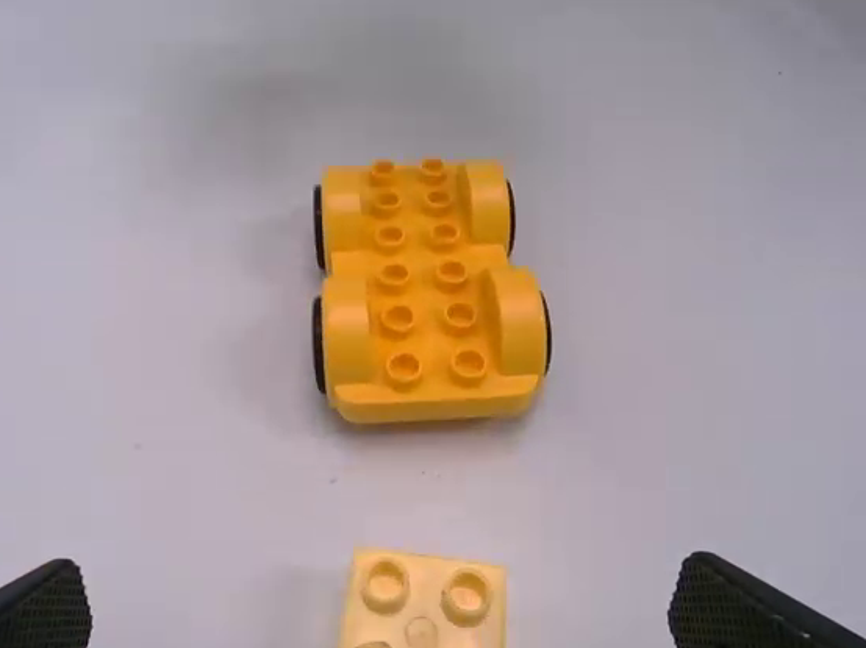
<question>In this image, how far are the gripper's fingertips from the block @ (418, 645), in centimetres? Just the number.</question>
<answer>3.0</answer>
